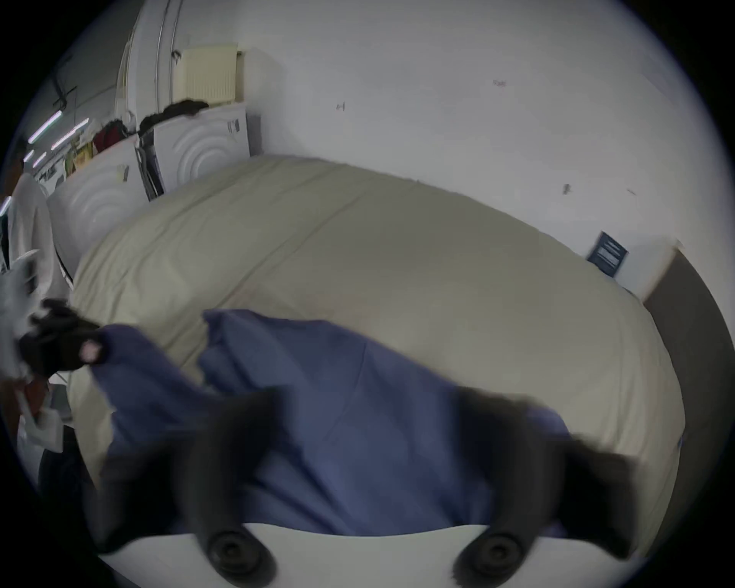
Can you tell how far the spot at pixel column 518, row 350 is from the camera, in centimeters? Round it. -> The range from the camera to the spot at pixel column 518, row 350 is 24 cm.
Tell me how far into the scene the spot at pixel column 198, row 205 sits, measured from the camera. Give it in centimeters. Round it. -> The spot at pixel column 198, row 205 sits 48 cm from the camera.
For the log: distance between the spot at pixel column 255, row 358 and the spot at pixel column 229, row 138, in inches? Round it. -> The direct distance between the spot at pixel column 255, row 358 and the spot at pixel column 229, row 138 works out to 51 in.
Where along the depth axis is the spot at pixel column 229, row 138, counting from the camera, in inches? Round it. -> The distance from the camera to the spot at pixel column 229, row 138 is 33 in.
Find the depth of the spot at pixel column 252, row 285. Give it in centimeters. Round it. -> Seen from the camera, the spot at pixel column 252, row 285 lies at a depth of 28 cm.
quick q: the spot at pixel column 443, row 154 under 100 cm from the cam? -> yes
